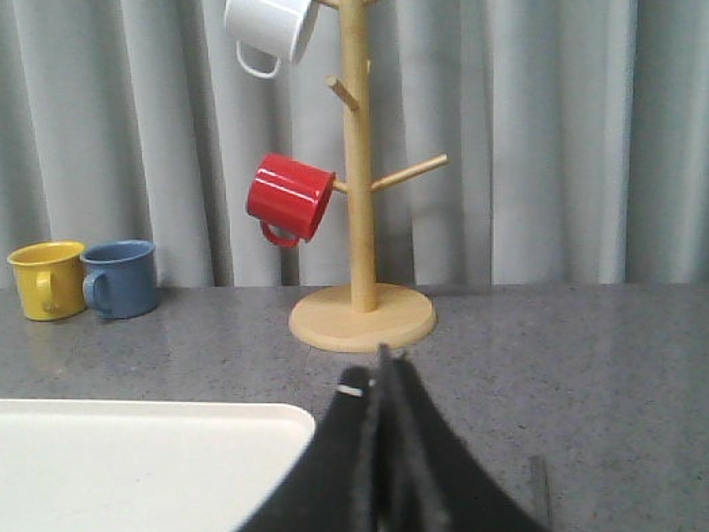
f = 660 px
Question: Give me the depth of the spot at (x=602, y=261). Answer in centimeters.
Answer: ~73.8 centimeters

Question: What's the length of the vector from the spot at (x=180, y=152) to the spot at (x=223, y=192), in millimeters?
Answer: ~67 millimeters

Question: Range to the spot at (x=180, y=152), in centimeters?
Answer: ~76.4 centimeters

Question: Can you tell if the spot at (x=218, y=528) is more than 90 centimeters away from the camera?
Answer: no

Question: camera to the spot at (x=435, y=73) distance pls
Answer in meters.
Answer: ~0.675 meters

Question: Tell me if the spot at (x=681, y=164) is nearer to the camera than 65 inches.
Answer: yes

